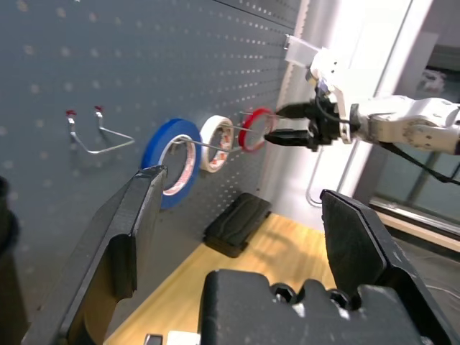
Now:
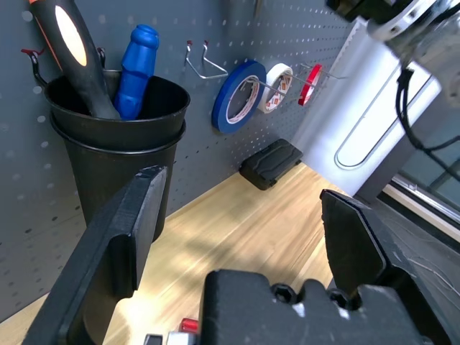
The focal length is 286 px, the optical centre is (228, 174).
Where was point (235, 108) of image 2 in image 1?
[170, 177]
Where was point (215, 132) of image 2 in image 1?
hidden
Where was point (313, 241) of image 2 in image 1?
hidden
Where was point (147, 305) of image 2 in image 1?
out of view
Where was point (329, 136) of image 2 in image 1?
[295, 177]
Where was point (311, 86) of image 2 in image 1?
[258, 132]
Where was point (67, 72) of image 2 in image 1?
out of view
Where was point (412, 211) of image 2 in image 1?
[400, 230]
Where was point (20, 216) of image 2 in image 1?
out of view
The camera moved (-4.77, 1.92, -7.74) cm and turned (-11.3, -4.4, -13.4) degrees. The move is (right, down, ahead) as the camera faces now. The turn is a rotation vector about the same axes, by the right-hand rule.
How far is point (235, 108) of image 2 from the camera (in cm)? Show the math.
In image 1: (170, 177)
Lens distortion: small
Corrected for the turn = (170, 177) rotated by (11.3, 4.4, 13.4) degrees = (199, 110)
Shift in x = 199 - 235 = -36 px
Pixels from centre = 199 - 228 = -29 px
Depth = (focal length × move right - pixels from centre × move ahead) / shift = (286 × (-4.77) - (-29) × (-7.74)) / (-36) = (-1364.22 - 224.46) / (-36) = -1588.68 / (-36) = 44.1 cm
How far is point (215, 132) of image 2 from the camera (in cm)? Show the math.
In image 1: hidden, so can't triangulate
Depth ≈ 44.4 cm
